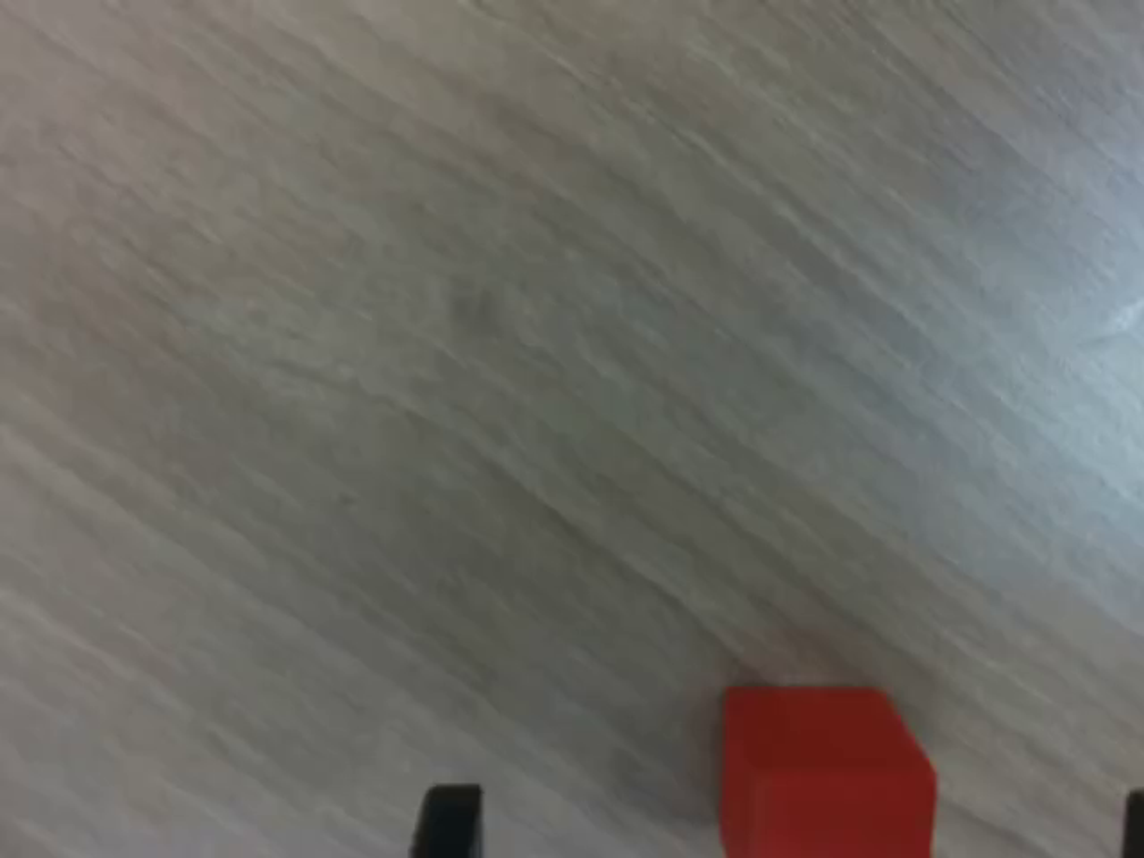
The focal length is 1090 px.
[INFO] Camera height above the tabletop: 159 millimetres
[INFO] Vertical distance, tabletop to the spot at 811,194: 0 millimetres
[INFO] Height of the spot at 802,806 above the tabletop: 26 millimetres
